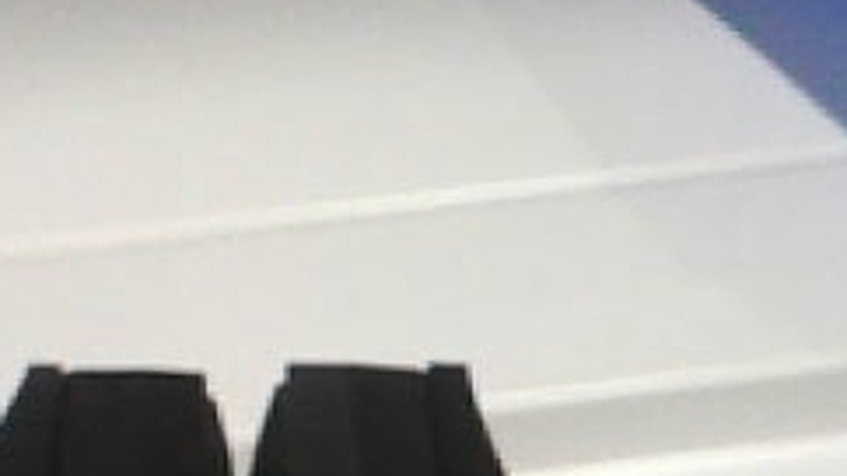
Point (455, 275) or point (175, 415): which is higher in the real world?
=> point (175, 415)
